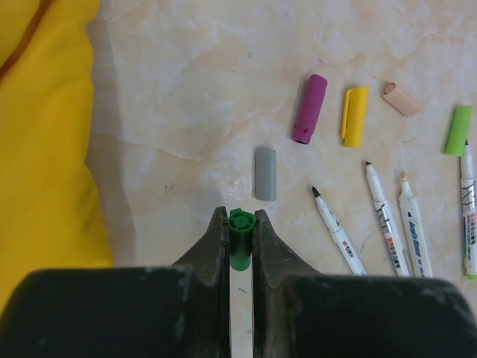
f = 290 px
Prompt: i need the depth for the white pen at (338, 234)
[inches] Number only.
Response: 7.9

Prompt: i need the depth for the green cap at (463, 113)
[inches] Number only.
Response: 9.3

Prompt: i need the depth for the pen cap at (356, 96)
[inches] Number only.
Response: 7.6

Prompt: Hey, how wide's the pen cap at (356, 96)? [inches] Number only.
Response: 0.6

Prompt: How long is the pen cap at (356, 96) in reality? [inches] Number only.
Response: 1.6

